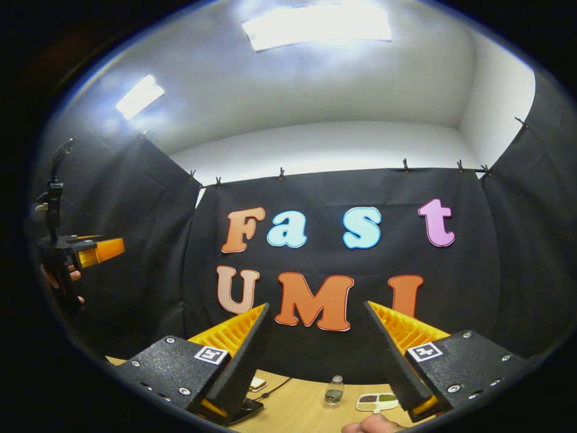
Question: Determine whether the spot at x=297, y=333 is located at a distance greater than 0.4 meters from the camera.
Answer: Yes

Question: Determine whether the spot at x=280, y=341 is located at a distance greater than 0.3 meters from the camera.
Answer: Yes

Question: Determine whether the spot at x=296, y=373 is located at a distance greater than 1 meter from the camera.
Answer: No

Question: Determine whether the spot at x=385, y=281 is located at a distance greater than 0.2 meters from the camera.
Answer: Yes

